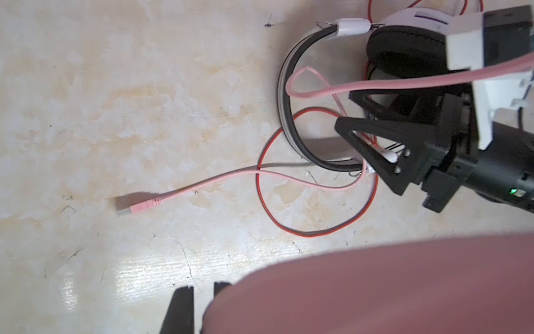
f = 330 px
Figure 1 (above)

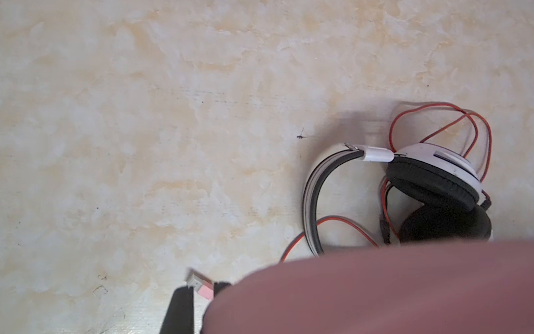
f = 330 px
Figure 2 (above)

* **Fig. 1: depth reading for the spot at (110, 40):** 0.322 metres
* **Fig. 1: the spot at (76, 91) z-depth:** 0.316 metres
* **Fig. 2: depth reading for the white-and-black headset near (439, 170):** 0.437 metres
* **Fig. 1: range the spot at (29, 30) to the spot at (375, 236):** 0.485 metres
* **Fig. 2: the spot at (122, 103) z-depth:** 0.365 metres
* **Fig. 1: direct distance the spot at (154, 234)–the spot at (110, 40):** 0.211 metres
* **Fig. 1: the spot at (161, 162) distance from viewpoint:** 0.366 metres
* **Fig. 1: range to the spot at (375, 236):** 0.496 metres
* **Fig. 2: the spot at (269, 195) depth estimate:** 0.451 metres
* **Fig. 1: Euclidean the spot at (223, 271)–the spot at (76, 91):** 0.261 metres
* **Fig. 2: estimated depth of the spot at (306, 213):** 0.452 metres
